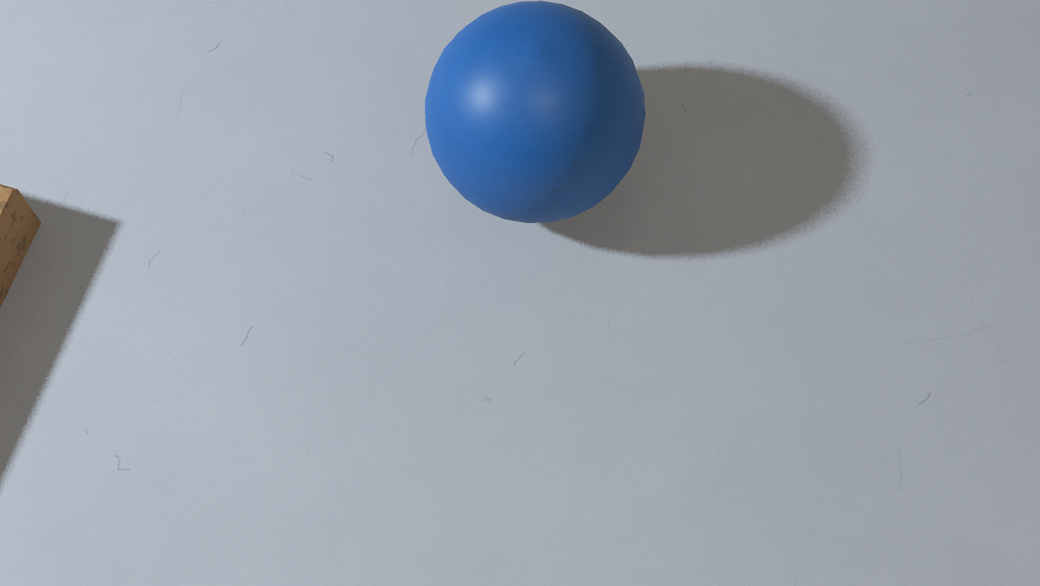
<question>Distance between the spot at (616, 109) and the ball at (535, 111) please</question>
<answer>Taking depth into account, the spot at (616, 109) and the ball at (535, 111) are 0.021 m apart.</answer>
<question>From where this photo was taken, how far away is the ball at (535, 111)?</question>
<answer>The range from the camera to the ball at (535, 111) is 0.350 m.</answer>
<question>what's the real distance the spot at (602, 166) to the spot at (528, 53)</question>
<answer>A straight line from the spot at (602, 166) to the spot at (528, 53) would be 0.033 m long.</answer>
<question>Distance from camera to the spot at (567, 85): does it exceed 0.8 m? Reply YES or NO.</question>
<answer>NO</answer>
<question>If I'm looking through this camera, how far away is the spot at (583, 165)?</question>
<answer>From the viewpoint of this photo, the spot at (583, 165) is 0.358 m away.</answer>
